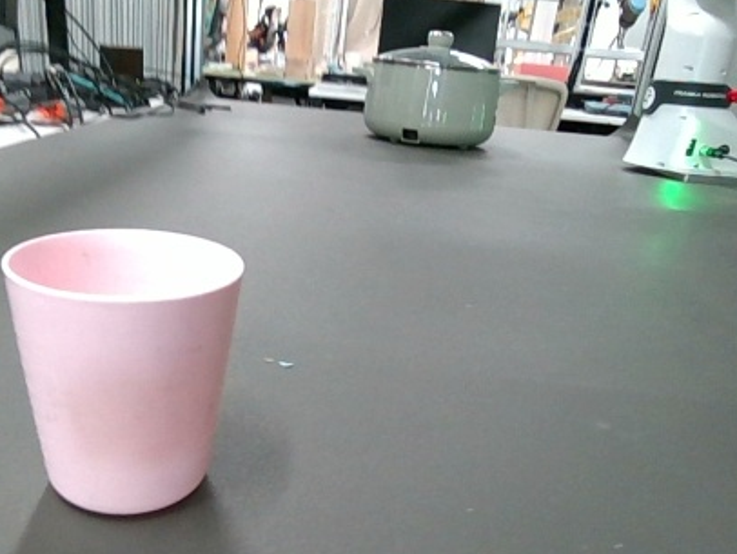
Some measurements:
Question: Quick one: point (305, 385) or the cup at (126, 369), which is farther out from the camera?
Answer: Point (305, 385) is the farther one.

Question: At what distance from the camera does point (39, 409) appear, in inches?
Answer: Estimated at 8.5 inches.

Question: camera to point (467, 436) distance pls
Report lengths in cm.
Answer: Approximately 30.8 centimetres.

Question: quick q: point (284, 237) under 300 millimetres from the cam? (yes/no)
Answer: no

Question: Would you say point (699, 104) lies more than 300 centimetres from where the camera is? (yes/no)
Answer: no

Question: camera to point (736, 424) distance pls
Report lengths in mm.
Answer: That's 356 millimetres.

